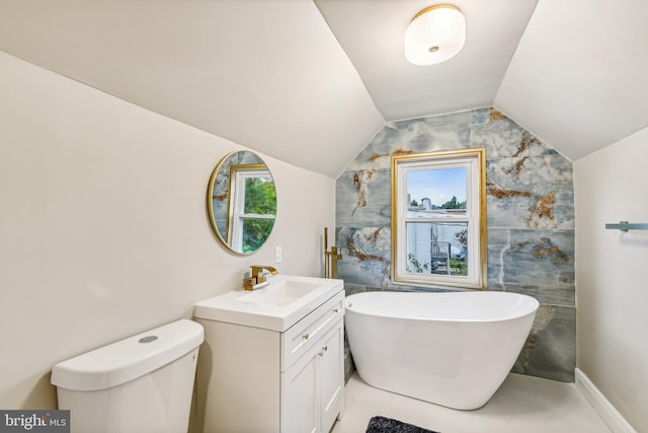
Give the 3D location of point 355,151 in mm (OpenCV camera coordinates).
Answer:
(349, -709, 2979)

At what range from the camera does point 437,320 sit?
195 cm

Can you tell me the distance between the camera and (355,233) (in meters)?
3.05

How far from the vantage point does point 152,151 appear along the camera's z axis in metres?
1.23

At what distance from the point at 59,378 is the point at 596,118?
9.56 feet

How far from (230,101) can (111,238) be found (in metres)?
0.88

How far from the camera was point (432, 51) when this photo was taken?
1.49m

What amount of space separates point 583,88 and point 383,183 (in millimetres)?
1678

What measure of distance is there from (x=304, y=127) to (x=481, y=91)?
1.53 metres

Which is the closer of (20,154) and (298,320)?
(20,154)

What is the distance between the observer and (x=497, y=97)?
235cm

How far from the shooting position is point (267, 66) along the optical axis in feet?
4.74

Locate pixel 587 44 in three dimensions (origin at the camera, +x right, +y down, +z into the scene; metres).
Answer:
(1.28, -0.83, 1.32)

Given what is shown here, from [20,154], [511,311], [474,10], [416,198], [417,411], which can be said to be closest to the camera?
[20,154]

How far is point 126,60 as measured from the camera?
1.02 m

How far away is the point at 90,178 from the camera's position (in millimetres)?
1009

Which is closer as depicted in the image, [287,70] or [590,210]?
[287,70]

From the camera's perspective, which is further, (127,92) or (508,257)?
(508,257)

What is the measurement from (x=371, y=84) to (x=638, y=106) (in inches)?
61.1

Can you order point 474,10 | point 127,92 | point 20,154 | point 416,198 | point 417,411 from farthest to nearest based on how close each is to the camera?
point 416,198 → point 417,411 → point 474,10 → point 127,92 → point 20,154

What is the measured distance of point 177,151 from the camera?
1.35 m

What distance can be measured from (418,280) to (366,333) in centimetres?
96

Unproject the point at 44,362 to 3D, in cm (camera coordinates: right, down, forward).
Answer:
(-91, 48, 89)
